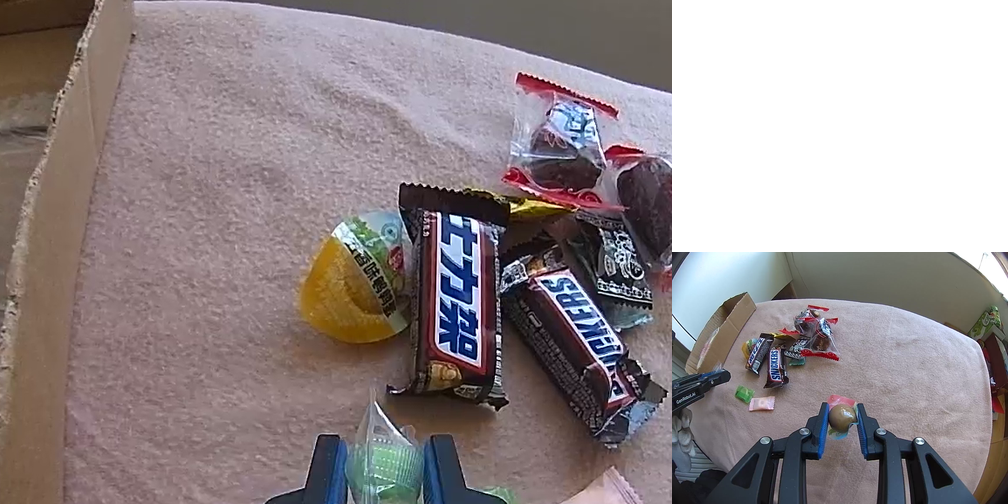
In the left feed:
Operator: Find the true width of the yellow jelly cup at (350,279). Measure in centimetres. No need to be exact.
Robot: ~4 cm
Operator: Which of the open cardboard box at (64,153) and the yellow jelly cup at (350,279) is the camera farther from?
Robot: The yellow jelly cup
